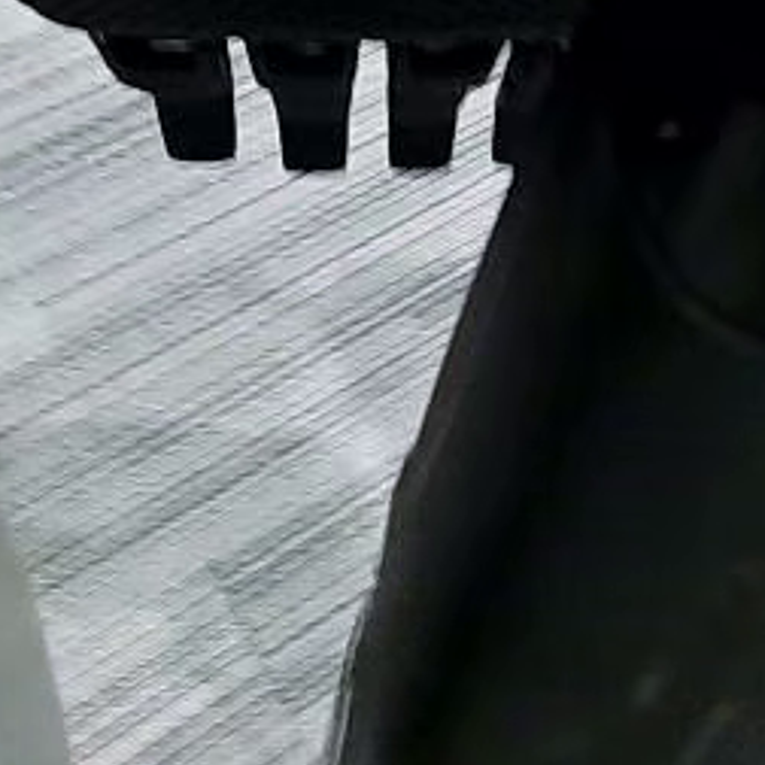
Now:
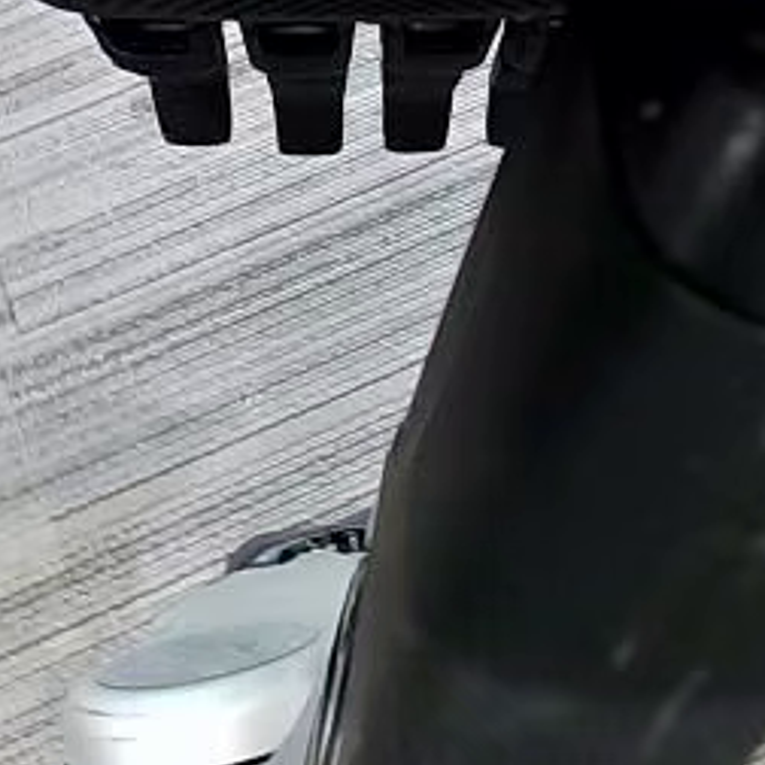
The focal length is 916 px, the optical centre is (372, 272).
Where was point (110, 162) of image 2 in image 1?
out of view
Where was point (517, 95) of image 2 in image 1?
on the gripper
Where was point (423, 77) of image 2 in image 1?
on the gripper
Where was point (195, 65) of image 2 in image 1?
on the gripper
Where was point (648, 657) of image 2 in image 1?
on the gripper
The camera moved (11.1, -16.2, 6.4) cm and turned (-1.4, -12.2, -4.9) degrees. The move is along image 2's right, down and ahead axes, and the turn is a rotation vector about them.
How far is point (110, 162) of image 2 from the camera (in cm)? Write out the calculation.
Match in image 1: out of view, so can't triangulate
Depth ≈ 61.6 cm
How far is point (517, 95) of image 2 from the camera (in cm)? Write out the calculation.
Match in image 1: it moves with the camera, so can't triangulate
Depth ≈ 12.8 cm
